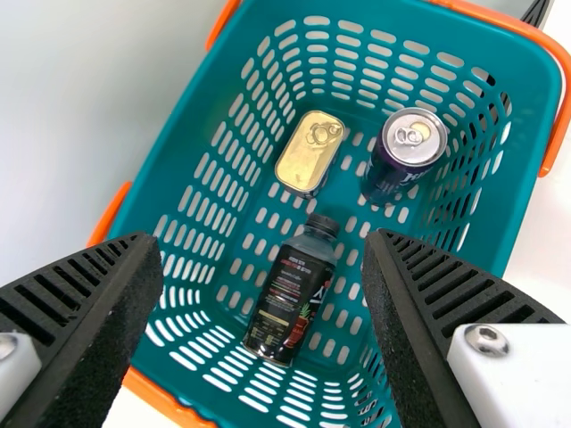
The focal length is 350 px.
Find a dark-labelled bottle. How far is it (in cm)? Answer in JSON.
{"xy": [290, 298], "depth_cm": 35.9}
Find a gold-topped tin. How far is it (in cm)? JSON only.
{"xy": [310, 153], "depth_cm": 41.2}
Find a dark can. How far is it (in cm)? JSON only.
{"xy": [404, 157], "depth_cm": 29.7}
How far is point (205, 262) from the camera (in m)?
0.402
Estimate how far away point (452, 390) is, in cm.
6.3
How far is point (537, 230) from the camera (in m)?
0.284
